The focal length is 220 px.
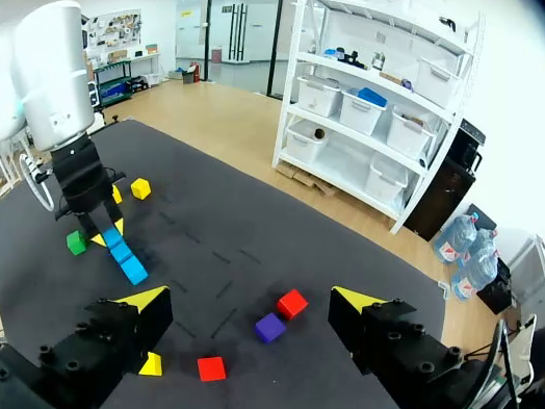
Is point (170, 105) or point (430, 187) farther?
point (170, 105)

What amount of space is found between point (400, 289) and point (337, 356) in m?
0.187

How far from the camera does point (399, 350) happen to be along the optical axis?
0.050 metres

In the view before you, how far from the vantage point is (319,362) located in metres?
0.247

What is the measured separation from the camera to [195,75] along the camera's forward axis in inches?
128.11

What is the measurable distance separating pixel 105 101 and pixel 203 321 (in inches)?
133.37

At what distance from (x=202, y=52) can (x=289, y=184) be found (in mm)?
3206

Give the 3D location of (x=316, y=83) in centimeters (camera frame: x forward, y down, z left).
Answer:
(125.2, -78.1, -29.4)

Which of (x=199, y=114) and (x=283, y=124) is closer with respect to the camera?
(x=283, y=124)

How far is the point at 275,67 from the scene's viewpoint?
284.7 cm

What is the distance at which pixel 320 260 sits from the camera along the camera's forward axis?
378 millimetres

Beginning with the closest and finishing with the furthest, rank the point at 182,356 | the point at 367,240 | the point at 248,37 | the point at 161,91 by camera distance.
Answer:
the point at 182,356
the point at 367,240
the point at 248,37
the point at 161,91

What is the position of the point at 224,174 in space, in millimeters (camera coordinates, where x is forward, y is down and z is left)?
(514, -73, 115)

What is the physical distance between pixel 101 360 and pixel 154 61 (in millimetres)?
4217

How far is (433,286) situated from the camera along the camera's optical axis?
35.7cm

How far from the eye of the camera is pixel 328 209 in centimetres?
154.9

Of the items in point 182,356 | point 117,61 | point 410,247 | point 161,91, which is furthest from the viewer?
point 161,91

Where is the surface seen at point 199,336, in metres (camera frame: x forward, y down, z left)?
(0.252, 0.183, 0.099)

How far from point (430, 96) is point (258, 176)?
1341mm

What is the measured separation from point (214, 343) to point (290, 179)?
5.058ft

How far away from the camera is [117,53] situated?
1901 mm

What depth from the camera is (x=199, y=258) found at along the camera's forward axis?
0.344 m

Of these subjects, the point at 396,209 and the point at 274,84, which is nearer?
the point at 396,209
